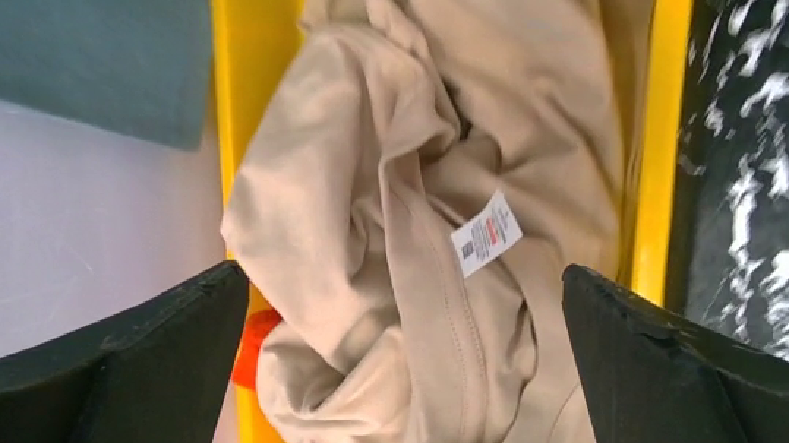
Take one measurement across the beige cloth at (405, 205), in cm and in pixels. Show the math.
Physical size ≈ 18.1 cm
Edges: (232, 195), (619, 219)
Size in pixels = sqrt((619 - 232)^2 + (219 - 195)^2) = 388 px
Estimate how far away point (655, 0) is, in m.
0.212
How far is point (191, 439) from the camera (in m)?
0.110
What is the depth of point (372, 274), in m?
0.262
